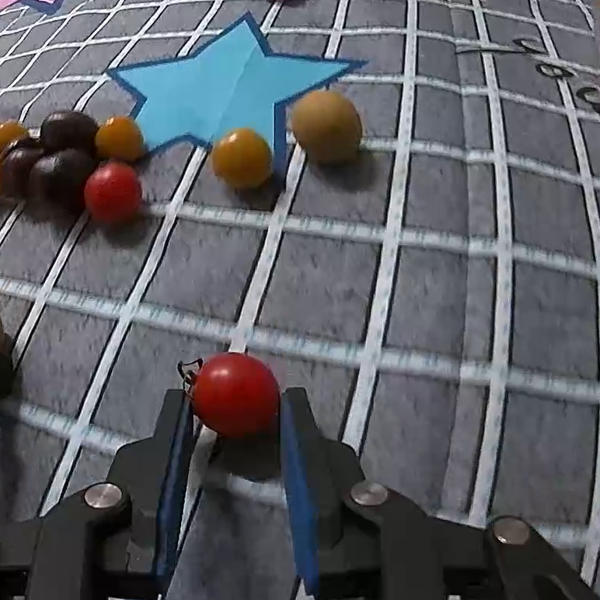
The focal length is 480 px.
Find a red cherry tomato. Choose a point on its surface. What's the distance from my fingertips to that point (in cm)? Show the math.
Where the fingertips would meet: at (236, 417), depth ≈ 12.9 cm
Red cherry tomato: at (233, 387), depth ≈ 11.4 cm
Ahead = object depth - fingertip depth = 11.4 - 12.9 = -1.5 cm
Right of the fingertips ≈ -0.1 cm
Down from the fingertips ≈ -1.2 cm
Distance = sqrt(ahead^2 + right^2 + down^2) = sqrt((-1.5)^2 + (-0.1)^2 + (-1.2)^2) = 1.9 cm
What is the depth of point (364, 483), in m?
0.082
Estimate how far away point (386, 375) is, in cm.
12.6
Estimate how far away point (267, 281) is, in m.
0.150
